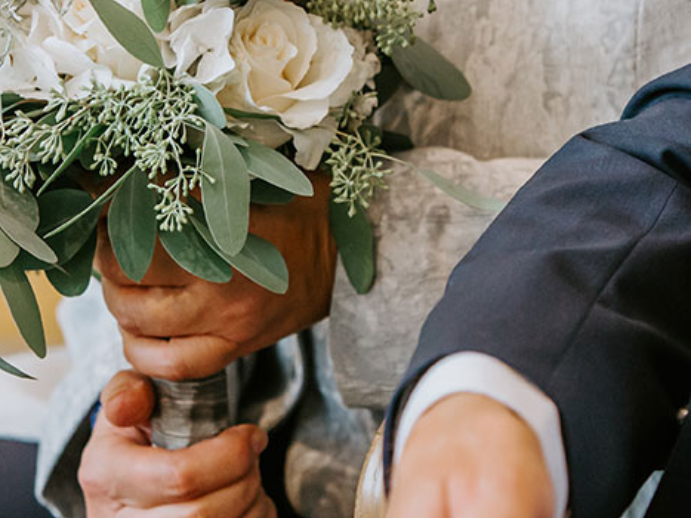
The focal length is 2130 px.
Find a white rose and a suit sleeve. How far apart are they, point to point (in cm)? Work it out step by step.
White rose: pixel (290, 64), depth ≈ 100.1 cm
Suit sleeve: pixel (654, 210), depth ≈ 94.6 cm
Gap across the image ≈ 17.3 cm
Depth gap = 100.1 - 94.6 = 5.5 cm
Straight-line distance = √(gap across the image² + depth gap²) = √(17.3² + 5.5²) = 18.2 cm
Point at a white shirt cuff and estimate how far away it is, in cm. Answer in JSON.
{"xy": [517, 401], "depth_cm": 86.9}
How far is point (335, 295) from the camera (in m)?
1.07
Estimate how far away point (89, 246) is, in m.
1.02
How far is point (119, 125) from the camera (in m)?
0.96
